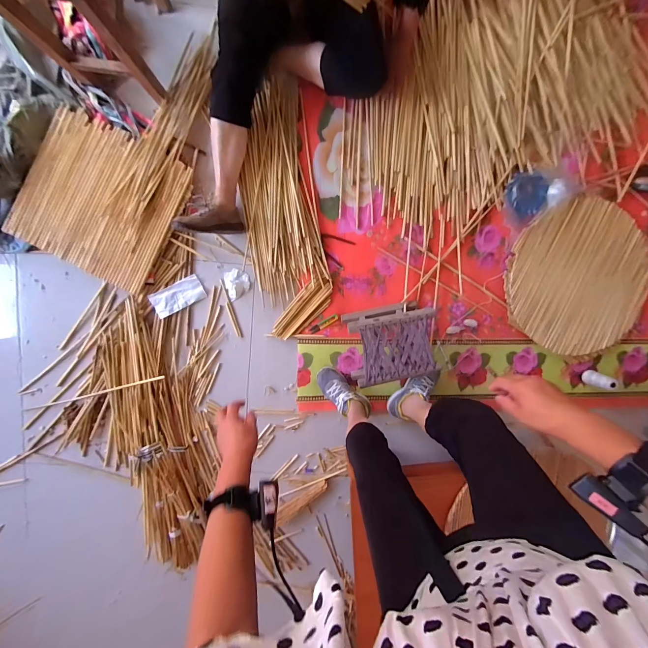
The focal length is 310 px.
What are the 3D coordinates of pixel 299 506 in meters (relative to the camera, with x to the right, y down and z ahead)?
(-0.094, 0.704, 1.209)

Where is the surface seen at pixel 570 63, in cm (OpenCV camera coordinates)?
(77.5, -82.0, 98.3)

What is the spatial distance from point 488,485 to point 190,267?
1052 mm

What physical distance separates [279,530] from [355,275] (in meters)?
1.018

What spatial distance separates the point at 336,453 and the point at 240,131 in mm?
1160

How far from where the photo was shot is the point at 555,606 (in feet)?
0.752

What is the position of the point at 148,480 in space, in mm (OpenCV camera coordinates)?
(-642, 573, 1146)

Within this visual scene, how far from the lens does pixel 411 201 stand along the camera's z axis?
3.556ft

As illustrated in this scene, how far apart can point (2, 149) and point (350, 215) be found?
1.058 meters

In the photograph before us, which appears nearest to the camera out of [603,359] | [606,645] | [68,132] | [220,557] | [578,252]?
[606,645]

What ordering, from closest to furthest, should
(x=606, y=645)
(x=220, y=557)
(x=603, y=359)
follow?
(x=606, y=645), (x=220, y=557), (x=603, y=359)

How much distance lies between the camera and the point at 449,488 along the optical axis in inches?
40.69

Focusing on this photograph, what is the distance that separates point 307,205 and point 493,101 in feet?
2.243

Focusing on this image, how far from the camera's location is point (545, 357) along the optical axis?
3.854 ft

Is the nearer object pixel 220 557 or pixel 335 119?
pixel 220 557

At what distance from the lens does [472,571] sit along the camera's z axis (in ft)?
1.397

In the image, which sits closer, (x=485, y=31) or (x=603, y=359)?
(x=485, y=31)

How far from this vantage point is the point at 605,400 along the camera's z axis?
1.240 meters

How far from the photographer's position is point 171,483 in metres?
1.156

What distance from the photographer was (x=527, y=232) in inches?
41.84

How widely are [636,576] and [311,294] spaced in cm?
95.5

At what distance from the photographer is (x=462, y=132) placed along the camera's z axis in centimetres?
103.8
